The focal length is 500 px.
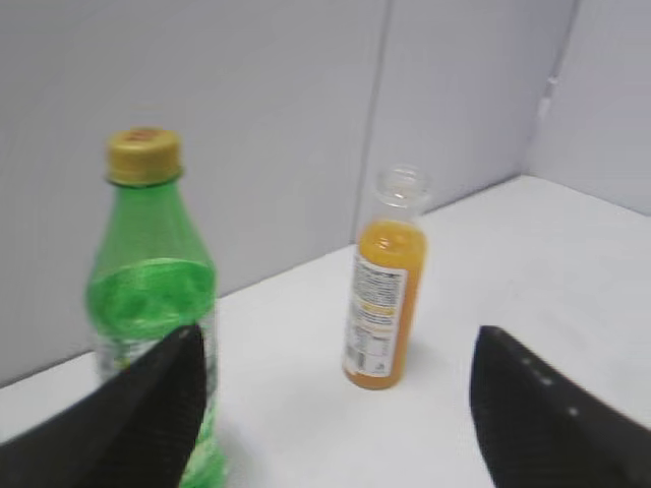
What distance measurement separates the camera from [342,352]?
438 millimetres

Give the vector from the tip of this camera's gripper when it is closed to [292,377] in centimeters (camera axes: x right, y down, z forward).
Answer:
(-3.0, 8.8, 28.8)

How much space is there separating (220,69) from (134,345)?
24.0 centimetres

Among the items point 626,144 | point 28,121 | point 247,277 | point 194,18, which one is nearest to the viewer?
point 28,121

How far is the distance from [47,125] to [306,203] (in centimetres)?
25.7

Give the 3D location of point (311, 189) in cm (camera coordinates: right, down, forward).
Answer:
(-1.5, -3.8, 51.8)

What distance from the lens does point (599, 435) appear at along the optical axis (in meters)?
0.074

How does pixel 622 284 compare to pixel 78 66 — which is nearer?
pixel 78 66

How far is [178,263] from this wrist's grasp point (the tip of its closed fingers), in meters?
0.139

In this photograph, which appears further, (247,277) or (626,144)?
(626,144)

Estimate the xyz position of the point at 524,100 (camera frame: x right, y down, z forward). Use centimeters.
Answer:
(29.4, -18.8, 74.8)

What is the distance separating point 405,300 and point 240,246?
7.29 inches

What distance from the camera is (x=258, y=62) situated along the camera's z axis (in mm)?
409

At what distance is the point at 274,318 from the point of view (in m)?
0.471

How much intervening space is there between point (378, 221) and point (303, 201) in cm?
16.5

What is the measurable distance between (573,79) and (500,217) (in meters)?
0.256

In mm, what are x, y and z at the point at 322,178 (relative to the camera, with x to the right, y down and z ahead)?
(-3, -50, 523)

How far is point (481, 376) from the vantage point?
0.111 metres

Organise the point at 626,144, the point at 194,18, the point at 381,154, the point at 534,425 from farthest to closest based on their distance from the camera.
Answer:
1. the point at 626,144
2. the point at 381,154
3. the point at 194,18
4. the point at 534,425

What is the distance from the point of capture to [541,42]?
2.319 feet

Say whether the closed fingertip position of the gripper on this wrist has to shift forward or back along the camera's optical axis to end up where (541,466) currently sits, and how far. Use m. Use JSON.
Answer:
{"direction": "back", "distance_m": 0.035}

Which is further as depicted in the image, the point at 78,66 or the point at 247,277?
the point at 247,277

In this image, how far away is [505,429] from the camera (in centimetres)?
10.0

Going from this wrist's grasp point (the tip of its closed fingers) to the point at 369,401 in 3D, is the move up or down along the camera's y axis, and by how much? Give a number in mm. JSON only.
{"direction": "down", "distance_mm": 101}

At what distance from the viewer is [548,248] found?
0.635 m

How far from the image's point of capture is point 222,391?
0.389 metres

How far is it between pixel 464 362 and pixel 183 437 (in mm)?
375
